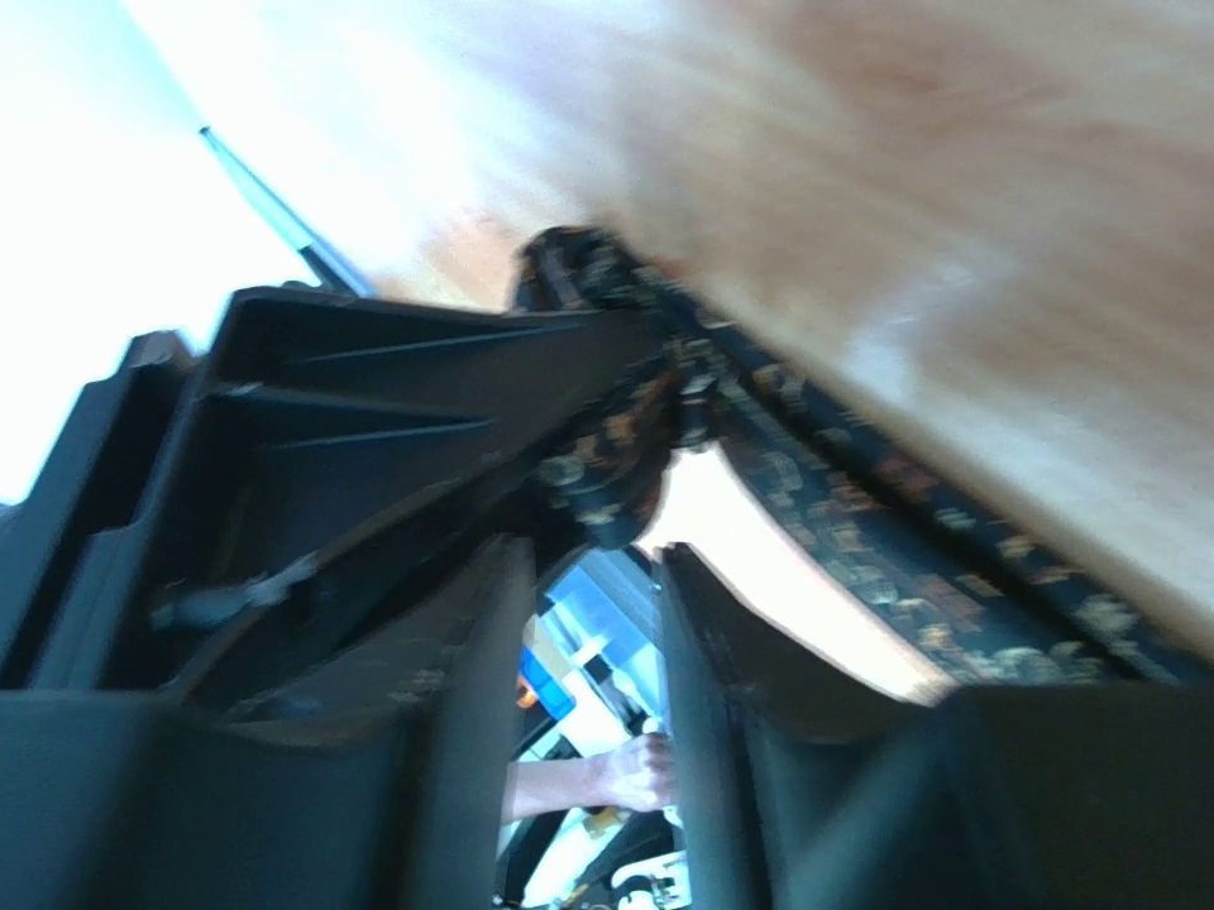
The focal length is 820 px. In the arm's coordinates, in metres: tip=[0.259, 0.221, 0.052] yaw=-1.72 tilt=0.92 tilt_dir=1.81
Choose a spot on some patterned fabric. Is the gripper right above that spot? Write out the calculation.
Patterned fabric: at (959, 579)
Where the gripper would land: (730, 432)
Offset right in the image ≈ 0.044 m
Offset up in the image ≈ 0.027 m, after correcting for the viewing angle (in raw pixels, the point is below the landing spot)
Image right, in the arm's axes = (cos(yaw), sin(yaw)) = (cos(-1.72), sin(-1.72)) = (-0.149, -0.989)
Image up, in the arm's axes = (-sin(yaw), cos(yaw)) = (0.989, -0.149)
Move = offset right × image right + offset up × image up = 0.044 × (-0.149, -0.989) + 0.027 × (0.989, -0.149) = (0.020, -0.048) m
Goal = tip + move = (0.259, 0.221) + (0.020, -0.048) = (0.279, 0.173) m
Length of the move = √(0.020² + (-0.048)²) = 0.052 m
Lined up (within 0.02 m)? 0.052 ≥ 0.02, so no
